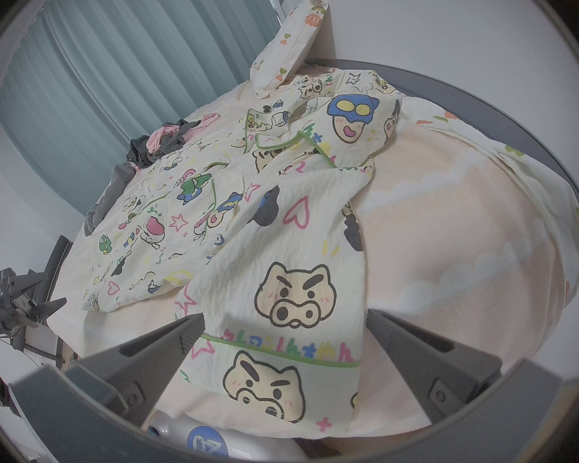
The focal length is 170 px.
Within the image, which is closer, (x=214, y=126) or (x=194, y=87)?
(x=214, y=126)

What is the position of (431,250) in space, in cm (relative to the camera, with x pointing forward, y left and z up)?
(8.9, -8.9, -1.2)

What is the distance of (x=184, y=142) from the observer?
0.439m

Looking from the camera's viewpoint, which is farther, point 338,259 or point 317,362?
point 338,259

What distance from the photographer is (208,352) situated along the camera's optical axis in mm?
93

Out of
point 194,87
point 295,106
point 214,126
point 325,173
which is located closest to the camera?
point 325,173

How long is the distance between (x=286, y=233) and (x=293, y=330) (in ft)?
0.196

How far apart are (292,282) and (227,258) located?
4.3 centimetres

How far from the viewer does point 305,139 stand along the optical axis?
0.443 ft

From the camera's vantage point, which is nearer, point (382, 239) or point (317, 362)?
point (317, 362)

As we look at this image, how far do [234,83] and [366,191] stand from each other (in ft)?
5.287

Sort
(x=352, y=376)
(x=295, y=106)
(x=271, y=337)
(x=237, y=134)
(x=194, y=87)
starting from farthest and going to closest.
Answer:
(x=194, y=87) → (x=237, y=134) → (x=295, y=106) → (x=271, y=337) → (x=352, y=376)

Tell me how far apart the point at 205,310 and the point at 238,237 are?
0.054 meters

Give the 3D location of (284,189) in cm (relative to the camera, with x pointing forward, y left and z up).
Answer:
(11.4, 0.3, 2.8)

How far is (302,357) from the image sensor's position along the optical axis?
0.081m

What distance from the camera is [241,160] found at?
0.190m

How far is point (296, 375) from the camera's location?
7.6cm

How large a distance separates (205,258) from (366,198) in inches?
5.48

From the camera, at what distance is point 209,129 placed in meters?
0.411

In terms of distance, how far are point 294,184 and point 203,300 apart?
100 mm

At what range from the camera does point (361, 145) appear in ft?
0.435

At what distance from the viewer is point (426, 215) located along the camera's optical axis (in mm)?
101

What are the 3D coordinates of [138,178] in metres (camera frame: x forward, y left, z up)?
(0.479, 0.555, 0.194)
